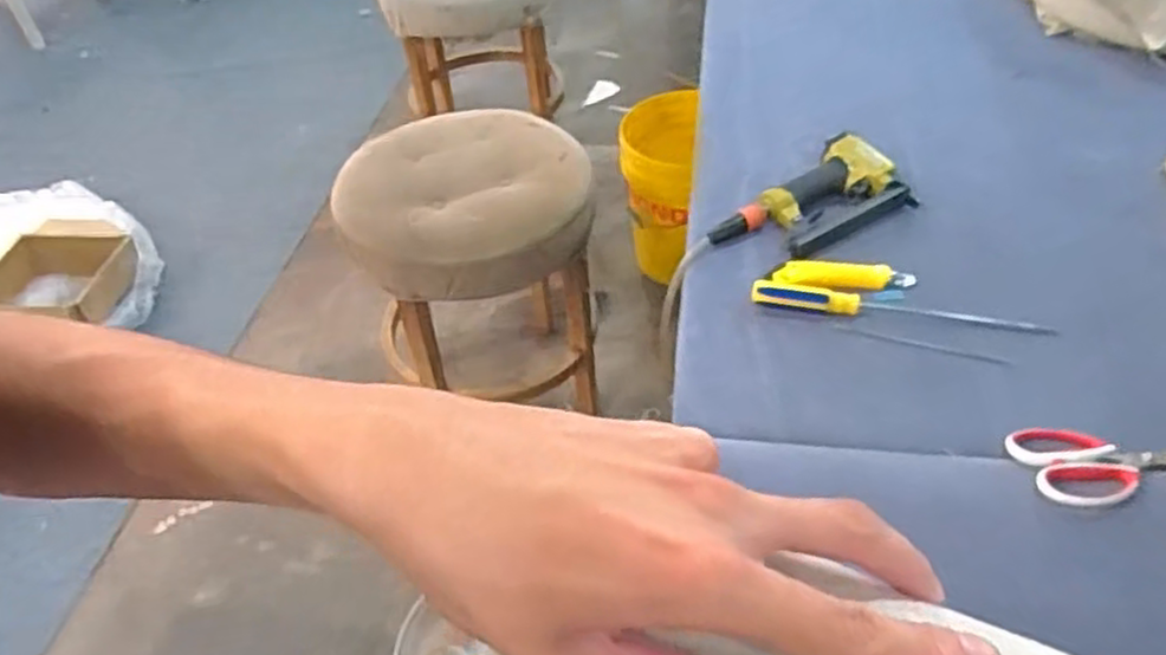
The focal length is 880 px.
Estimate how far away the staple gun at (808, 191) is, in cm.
106.6
